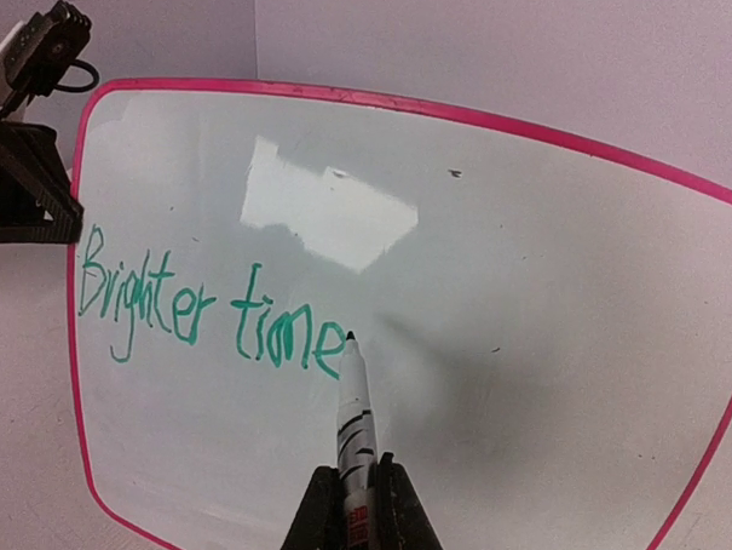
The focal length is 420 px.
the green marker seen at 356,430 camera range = 4 inches
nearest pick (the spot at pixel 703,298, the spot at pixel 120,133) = the spot at pixel 703,298
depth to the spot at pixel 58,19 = 6 inches
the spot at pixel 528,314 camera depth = 6 inches
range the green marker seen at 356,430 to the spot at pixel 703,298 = 6 inches
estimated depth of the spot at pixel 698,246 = 5 inches
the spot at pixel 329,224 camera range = 6 inches
